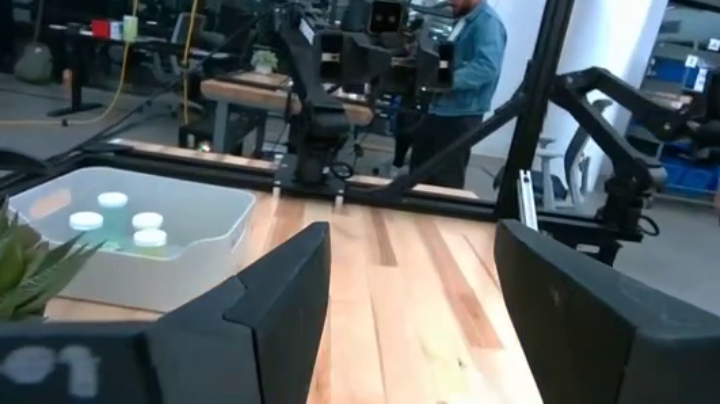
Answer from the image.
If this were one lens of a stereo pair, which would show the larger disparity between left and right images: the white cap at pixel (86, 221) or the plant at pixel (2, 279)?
The plant.
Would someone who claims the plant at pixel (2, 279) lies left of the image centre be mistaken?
No.
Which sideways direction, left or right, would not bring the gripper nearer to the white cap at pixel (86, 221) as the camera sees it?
Right.
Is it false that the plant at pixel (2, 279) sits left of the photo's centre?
No.
